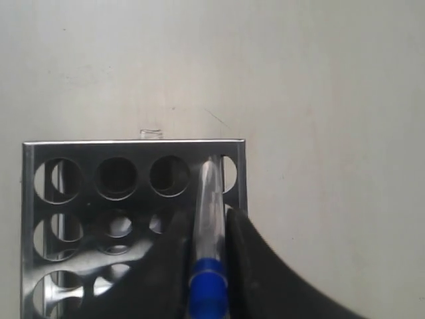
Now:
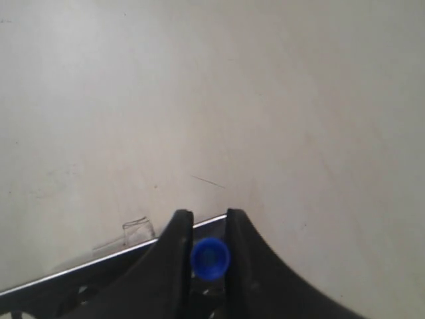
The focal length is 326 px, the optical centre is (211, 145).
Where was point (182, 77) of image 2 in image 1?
[222, 20]
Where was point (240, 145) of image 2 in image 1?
[252, 96]
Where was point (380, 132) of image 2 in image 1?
[366, 123]
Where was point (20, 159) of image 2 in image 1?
[65, 45]
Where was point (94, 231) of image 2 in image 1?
[114, 127]
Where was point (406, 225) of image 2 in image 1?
[358, 202]
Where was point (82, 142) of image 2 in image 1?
[121, 49]
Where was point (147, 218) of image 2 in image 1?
[160, 131]
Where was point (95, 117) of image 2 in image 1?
[138, 30]
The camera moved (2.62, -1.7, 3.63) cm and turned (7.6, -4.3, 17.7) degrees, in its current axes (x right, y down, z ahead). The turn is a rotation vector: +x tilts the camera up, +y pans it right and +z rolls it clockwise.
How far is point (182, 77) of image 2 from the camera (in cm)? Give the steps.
Same point in image 1: (222, 20)
Lens distortion: small
With the camera's turn undone = (222, 20) rotated by (-7.6, 4.3, -17.7) degrees = (215, 66)
Parallax in x = 215 - 182 = 33 px
Pixels from centre = 215 - 211 = 4 px
Depth = (focal length · move right - pixels from centre · move ahead) / parallax = (326 · 2.62 - 4 · 3.63) / 33 = (854.12 - 14.52) / 33 = 839.6 / 33 = 25.4 cm
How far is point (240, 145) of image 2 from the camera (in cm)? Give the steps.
Same point in image 1: (252, 96)
Lens distortion: small
With the camera's turn undone = (252, 96) rotated by (-7.6, 4.3, -17.7) degrees = (266, 125)
Parallax in x = 266 - 240 = 26 px
Pixels from centre = 266 - 211 = 55 px
Depth = (focal length · move right - pixels from centre · move ahead) / parallax = (326 · 2.62 - 55 · 3.63) / 26 = (854.12 - 199.65) / 26 = 654.47 / 26 = 25.2 cm
